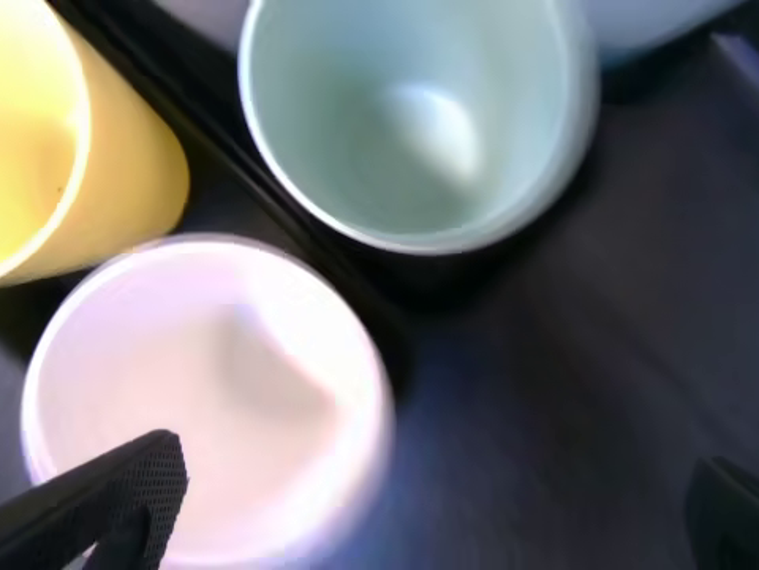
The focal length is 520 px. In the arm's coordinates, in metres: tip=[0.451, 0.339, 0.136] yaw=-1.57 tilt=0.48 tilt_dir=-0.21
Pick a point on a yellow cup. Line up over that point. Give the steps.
Yellow cup: pixel (10, 144)
Spot straight below the gripper: (407, 368)
Error right in the picture ≈ -0.134 m
Error up in the picture ≈ 0.077 m
Picture right, in the arm's axes = (cos(yaw), sin(yaw)) = (cos(-1.57), sin(-1.57)) = (0.001, -1.000)
Picture up, in the arm's axes = (-sin(yaw), cos(yaw)) = (1.000, 0.001)
Move = error right · picture right + error up · picture up = -0.134 · (0.001, -1.000) + 0.077 · (1.000, 0.001) = (0.077, 0.134) m
Goal = tip + move = (0.451, 0.339) + (0.077, 0.134) = (0.528, 0.473) m
Length of the move = √(0.077² + 0.134²) = 0.155 m
Lined up before the move (within 0.02 m)? 0.155 ≥ 0.02, so no
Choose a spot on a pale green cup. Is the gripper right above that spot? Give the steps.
Pale green cup: pixel (413, 117)
Spot straight below the gripper: (407, 368)
Error right in the picture ≈ 0.000 m
Error up in the picture ≈ 0.100 m
Picture right, in the arm's axes = (cos(yaw), sin(yaw)) = (cos(-1.57), sin(-1.57)) = (0.001, -1.000)
Picture up, in the arm's axes = (-sin(yaw), cos(yaw)) = (1.000, 0.001)
Move = error right · picture right + error up · picture up = 0.000 · (0.001, -1.000) + 0.100 · (1.000, 0.001) = (0.100, 0.000) m
Goal = tip + move = (0.451, 0.339) + (0.100, 0.000) = (0.551, 0.339) m
Length of the move = √(0.100² + 0.000²) = 0.100 m
Lined up (within 0.02 m)? 0.100 ≥ 0.02, so no
